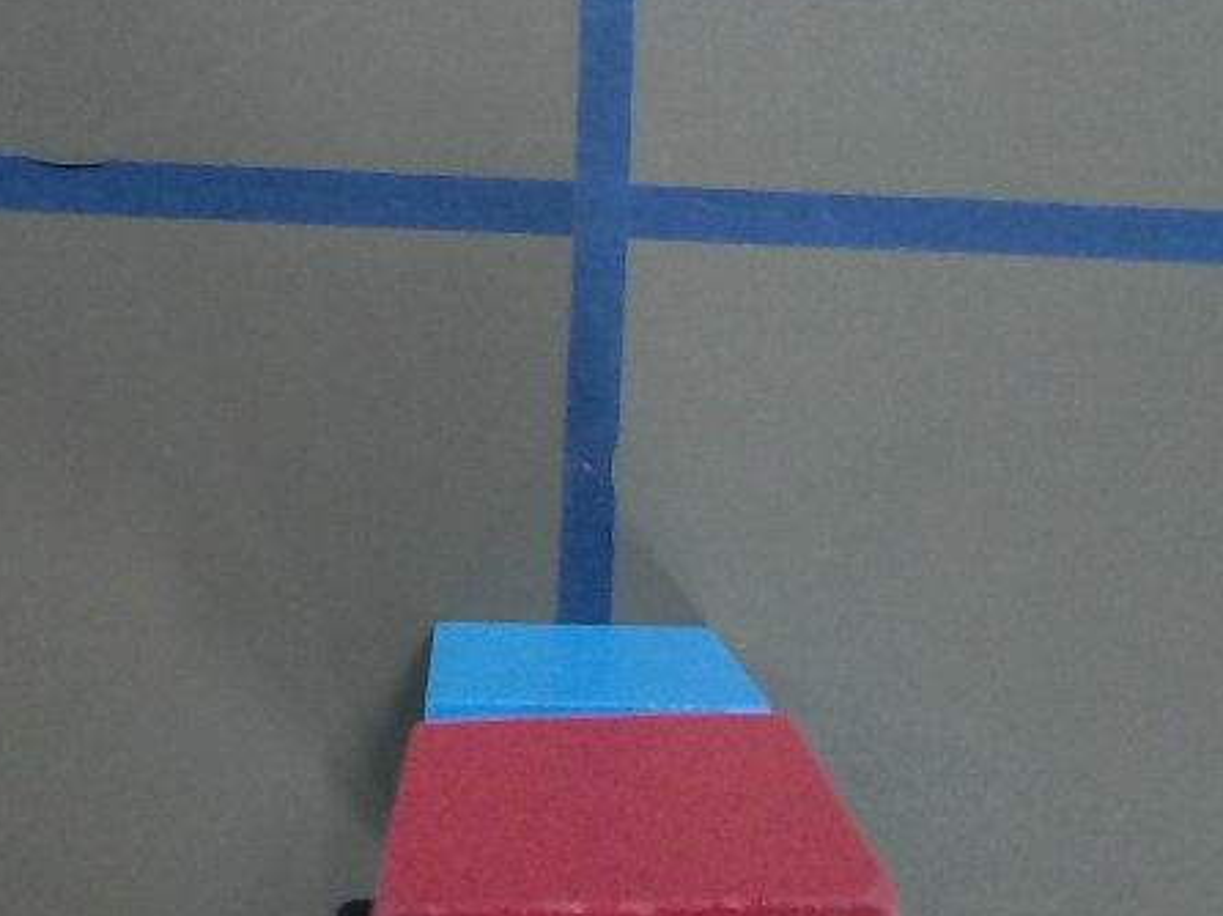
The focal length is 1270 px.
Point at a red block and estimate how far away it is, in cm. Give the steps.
Location: (629, 824)
Edge pixels: (393, 820), (848, 820)
Apparent size = 848 - 393 = 455 px
Actual size: about 5.2 cm
Distance from the camera = focal length * actual size / apparent size = 1270 * 5.2 / 455 = 14.5 cm
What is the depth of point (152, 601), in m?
0.228
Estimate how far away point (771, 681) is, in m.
0.232
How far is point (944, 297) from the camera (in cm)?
23.5
